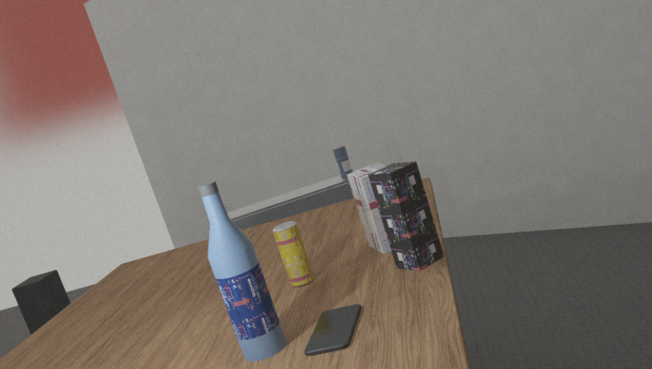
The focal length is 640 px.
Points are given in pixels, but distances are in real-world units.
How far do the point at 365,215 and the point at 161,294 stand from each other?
59.9 centimetres

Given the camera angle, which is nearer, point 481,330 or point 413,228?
point 413,228

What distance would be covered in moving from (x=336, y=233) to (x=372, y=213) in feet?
1.084

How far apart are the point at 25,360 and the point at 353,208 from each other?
0.947 meters

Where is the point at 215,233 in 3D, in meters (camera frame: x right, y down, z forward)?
(-0.179, 0.079, 1.028)

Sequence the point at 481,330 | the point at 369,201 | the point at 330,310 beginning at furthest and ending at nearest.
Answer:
the point at 481,330
the point at 369,201
the point at 330,310

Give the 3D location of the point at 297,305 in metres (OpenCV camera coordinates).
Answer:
(-0.055, 0.237, 1.246)

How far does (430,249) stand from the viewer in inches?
48.59

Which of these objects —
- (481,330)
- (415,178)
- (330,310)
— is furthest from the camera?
(481,330)

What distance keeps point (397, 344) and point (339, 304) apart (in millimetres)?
248

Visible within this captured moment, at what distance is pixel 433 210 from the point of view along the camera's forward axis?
160.6cm

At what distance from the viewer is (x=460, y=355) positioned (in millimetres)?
859

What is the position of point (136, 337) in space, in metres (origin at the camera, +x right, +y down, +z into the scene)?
(-0.407, 0.328, 1.363)

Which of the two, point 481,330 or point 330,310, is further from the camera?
point 481,330

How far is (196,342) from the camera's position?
1.222m

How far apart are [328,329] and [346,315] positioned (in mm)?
50

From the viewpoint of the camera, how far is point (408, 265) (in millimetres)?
1239

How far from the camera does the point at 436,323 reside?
3.205 feet

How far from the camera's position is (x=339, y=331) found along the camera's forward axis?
1042 millimetres

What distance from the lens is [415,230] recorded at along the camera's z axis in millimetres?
1214

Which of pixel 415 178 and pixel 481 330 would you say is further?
pixel 481 330

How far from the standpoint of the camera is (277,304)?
1.288m

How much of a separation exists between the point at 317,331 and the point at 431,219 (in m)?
0.329
